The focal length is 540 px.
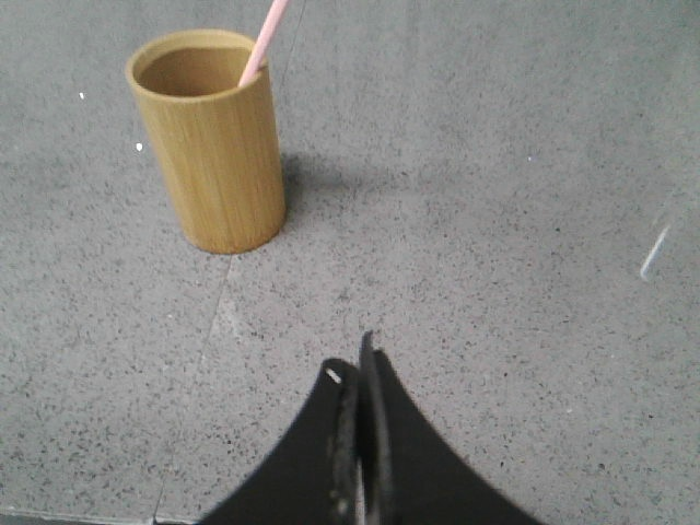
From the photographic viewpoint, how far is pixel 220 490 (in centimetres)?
28.5

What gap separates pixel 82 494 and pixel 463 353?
0.226 m

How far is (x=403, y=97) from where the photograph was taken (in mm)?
517

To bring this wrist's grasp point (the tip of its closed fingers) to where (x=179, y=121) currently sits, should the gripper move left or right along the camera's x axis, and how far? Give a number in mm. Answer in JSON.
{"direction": "left", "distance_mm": 96}

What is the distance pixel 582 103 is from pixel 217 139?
1.172 feet

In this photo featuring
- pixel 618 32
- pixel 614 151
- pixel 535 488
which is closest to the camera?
pixel 535 488

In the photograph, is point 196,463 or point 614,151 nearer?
point 196,463

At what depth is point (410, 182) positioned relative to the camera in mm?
438

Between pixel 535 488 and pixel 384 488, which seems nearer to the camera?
pixel 384 488

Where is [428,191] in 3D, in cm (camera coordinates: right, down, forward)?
(6.5, -4.6, 43.0)

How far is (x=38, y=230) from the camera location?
411 mm

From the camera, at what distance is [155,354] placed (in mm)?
339

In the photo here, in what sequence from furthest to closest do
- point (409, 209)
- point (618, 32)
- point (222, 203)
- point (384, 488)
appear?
point (618, 32), point (409, 209), point (222, 203), point (384, 488)

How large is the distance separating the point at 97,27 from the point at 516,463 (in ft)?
2.036

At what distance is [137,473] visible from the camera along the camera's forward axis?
292 millimetres

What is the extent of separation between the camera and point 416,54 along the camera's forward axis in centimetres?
56.8

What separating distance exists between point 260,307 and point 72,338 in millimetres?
120

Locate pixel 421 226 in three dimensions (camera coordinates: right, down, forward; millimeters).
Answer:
(57, -17, 405)

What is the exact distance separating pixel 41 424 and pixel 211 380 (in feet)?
0.318

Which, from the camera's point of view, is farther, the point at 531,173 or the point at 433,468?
the point at 531,173

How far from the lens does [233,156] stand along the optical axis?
328 mm

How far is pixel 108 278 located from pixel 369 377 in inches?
12.87

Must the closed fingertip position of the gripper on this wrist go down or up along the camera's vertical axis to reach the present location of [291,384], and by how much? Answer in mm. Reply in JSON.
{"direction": "down", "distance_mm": 49}

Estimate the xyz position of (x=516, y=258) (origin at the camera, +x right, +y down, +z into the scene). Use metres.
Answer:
(0.121, 0.006, 0.383)

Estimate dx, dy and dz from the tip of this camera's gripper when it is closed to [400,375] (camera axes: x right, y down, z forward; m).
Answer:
(0.030, 0.044, 0.209)

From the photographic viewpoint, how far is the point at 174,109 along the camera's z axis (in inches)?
11.72

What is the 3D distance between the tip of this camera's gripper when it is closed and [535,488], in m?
0.212
